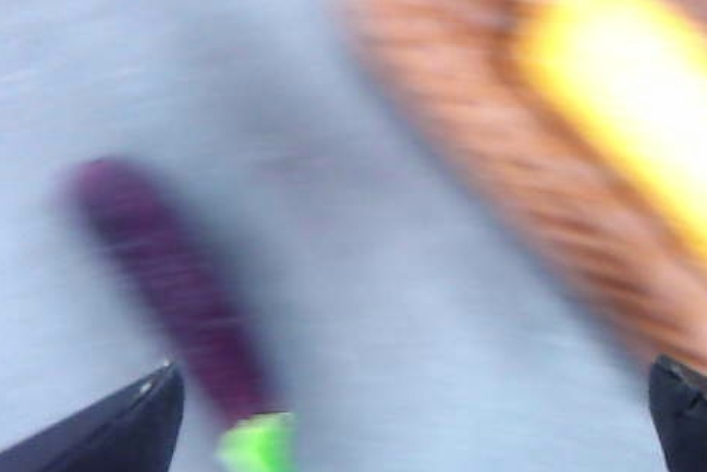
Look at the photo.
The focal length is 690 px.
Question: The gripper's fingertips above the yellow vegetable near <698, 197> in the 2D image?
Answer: no

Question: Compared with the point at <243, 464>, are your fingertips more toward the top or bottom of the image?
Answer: top

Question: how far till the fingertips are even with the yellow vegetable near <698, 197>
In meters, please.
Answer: 0.165 m

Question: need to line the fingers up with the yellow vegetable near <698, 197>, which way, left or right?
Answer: right

